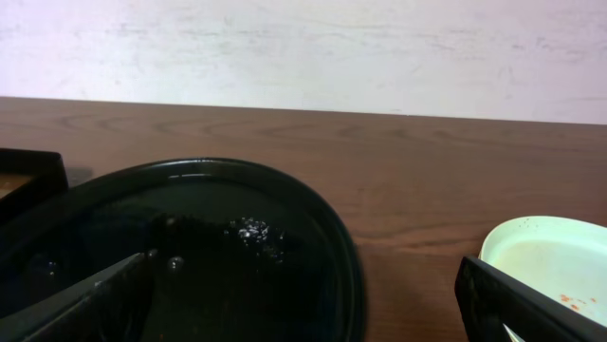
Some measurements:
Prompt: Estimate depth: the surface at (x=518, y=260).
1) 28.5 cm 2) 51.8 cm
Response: 1

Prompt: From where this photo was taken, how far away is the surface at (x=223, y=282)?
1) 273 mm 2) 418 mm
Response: 1

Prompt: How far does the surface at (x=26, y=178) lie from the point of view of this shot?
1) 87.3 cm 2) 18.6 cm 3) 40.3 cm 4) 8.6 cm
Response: 3

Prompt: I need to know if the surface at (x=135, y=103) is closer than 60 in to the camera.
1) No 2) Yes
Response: 2

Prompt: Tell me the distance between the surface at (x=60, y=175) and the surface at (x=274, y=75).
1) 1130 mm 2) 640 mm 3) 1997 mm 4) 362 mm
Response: 4

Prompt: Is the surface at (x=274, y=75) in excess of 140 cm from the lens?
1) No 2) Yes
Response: 1

